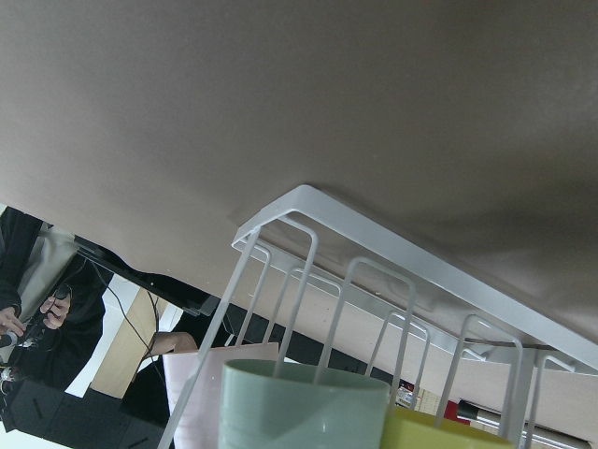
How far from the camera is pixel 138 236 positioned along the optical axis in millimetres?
499

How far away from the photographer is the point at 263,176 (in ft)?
0.719

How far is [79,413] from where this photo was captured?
1.162 m

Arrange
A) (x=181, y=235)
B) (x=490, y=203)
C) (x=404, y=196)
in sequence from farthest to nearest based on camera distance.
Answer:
(x=181, y=235), (x=404, y=196), (x=490, y=203)

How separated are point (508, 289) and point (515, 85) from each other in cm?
15.3

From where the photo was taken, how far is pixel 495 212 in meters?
0.169

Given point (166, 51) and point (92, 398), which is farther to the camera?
point (92, 398)

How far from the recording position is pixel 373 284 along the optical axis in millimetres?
324

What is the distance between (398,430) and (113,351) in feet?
3.964

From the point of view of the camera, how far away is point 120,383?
1.213 meters

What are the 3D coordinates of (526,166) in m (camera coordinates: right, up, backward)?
(0.072, 0.019, -0.138)

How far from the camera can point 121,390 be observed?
3.974 feet

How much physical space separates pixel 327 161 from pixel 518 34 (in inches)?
3.67

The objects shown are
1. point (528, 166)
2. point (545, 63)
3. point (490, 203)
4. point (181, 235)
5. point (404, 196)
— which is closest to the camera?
point (545, 63)

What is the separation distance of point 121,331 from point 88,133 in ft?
3.658

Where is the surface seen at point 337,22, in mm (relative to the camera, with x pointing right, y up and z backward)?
(10, 53, -114)

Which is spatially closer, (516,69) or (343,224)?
(516,69)

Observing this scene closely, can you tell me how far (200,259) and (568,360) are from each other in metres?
0.359

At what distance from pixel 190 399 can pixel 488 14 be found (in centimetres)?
23.5

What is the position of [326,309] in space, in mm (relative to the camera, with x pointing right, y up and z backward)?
(29, -89, -473)

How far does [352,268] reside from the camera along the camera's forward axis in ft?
0.772

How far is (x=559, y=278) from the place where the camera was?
19.9 centimetres

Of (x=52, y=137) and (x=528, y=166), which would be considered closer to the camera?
(x=528, y=166)
